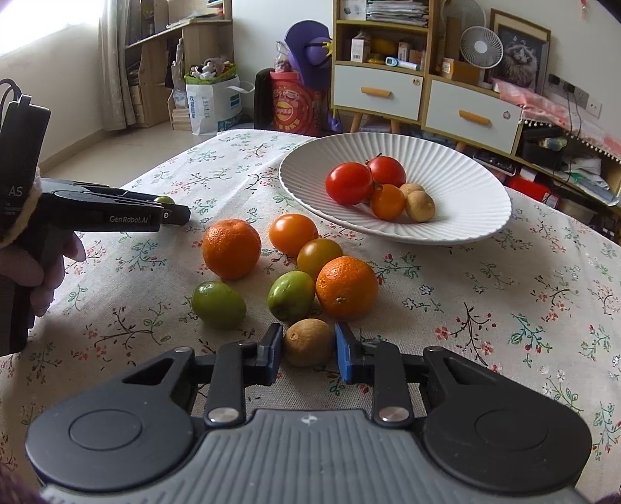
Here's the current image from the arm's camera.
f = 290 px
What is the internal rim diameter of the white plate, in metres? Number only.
0.201
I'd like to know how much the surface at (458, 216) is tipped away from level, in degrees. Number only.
25
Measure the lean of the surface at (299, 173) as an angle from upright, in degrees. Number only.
63
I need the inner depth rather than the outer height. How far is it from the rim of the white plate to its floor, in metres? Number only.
0.035
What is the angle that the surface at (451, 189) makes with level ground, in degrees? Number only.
27
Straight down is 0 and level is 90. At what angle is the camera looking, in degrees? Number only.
49
